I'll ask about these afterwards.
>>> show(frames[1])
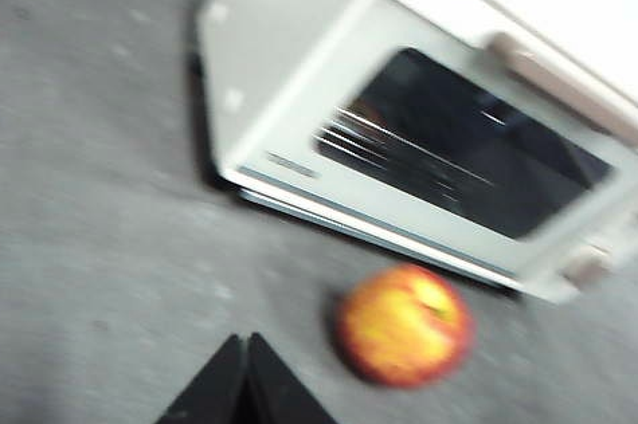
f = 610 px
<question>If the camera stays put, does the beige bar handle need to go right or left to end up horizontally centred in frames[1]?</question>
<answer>left</answer>
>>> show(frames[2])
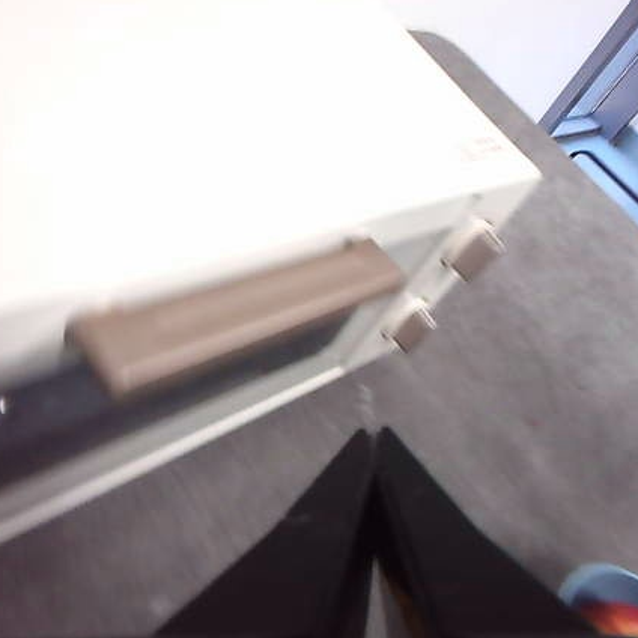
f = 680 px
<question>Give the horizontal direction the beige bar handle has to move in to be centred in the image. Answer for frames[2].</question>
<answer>right</answer>
